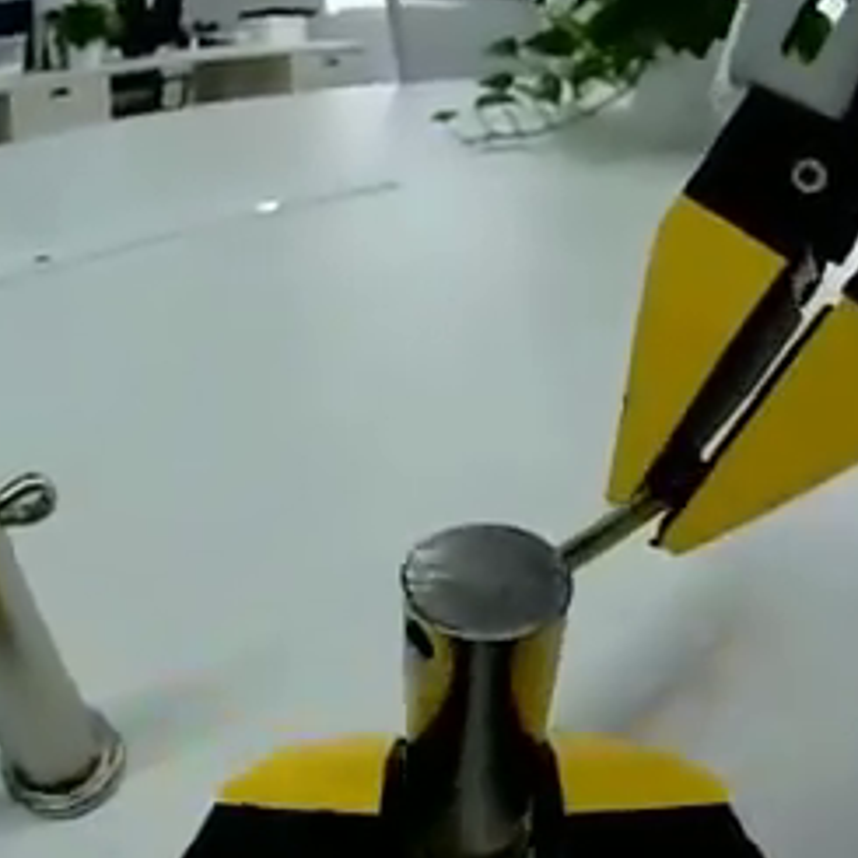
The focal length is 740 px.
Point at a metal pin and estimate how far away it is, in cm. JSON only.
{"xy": [488, 586], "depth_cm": 8.4}
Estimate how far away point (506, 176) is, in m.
0.559
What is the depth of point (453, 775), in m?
0.093
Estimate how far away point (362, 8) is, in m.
3.690
